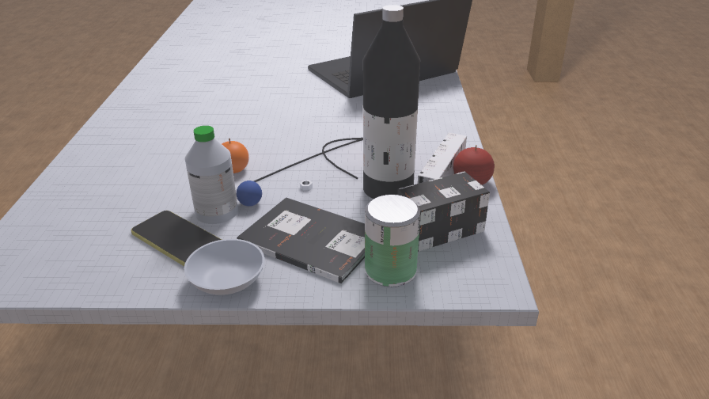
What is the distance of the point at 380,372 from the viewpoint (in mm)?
1583

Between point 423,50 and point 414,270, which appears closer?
point 414,270

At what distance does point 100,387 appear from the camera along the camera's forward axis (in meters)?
1.550

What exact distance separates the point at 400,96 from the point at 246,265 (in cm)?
34.0

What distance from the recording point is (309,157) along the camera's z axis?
1.133 metres

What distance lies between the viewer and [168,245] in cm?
90.3

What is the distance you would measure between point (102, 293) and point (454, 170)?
589mm

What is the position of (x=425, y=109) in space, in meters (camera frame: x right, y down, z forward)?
(0.155, -0.197, 1.315)

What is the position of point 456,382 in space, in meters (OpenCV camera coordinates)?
(0.263, 0.474, 1.553)

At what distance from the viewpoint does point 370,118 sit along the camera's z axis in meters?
0.942

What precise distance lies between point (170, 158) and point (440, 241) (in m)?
0.552

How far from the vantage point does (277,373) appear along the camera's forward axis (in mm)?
1584

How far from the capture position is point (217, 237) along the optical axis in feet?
3.013

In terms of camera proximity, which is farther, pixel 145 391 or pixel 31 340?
pixel 31 340

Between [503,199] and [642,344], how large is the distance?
2.508 ft

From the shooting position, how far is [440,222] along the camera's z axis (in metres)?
0.887

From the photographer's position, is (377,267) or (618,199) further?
(618,199)
